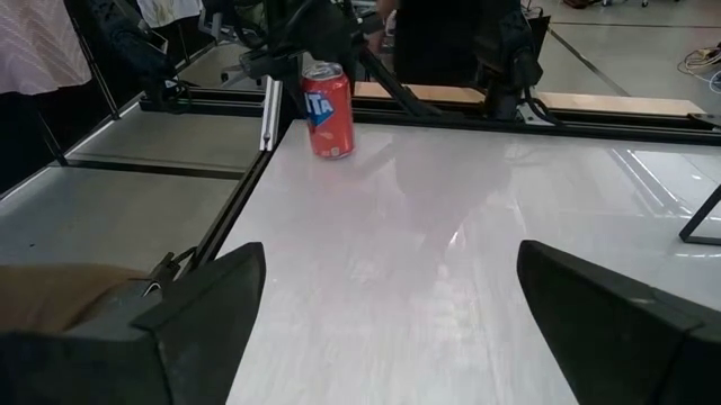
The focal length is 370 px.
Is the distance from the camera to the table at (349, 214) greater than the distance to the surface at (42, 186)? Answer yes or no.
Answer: No.
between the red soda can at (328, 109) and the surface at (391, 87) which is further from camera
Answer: The surface at (391, 87).
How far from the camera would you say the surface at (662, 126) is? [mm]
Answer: ~623 mm.
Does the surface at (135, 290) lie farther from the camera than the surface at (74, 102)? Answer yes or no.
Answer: No.
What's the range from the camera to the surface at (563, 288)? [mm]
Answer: ~87 mm.
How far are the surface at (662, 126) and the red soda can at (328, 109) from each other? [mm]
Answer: ~580 mm.
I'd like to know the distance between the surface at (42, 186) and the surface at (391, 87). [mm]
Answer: ~2065 mm.
